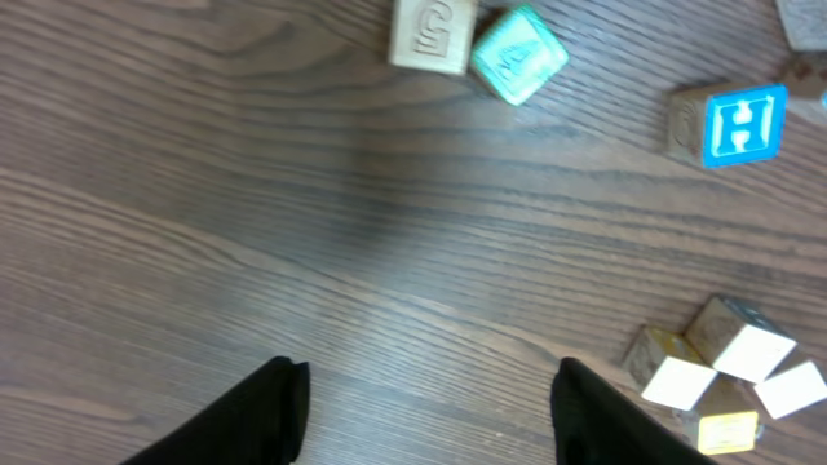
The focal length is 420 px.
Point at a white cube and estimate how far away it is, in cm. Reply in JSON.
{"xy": [742, 344], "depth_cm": 21.7}
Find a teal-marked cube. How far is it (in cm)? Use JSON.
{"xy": [518, 56], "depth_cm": 17.1}
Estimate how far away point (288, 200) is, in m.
0.231
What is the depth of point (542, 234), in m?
0.232
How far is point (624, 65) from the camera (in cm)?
19.8
